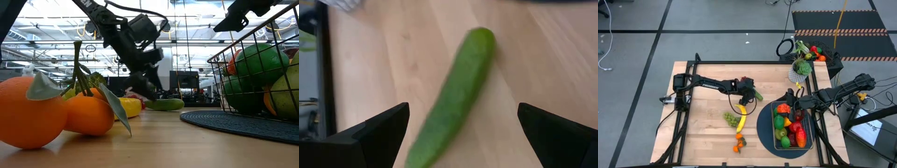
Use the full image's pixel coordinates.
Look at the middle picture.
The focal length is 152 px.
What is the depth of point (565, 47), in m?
0.129
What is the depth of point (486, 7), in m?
0.169
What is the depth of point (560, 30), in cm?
13.2
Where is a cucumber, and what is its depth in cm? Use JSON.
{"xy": [453, 100], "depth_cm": 13.4}
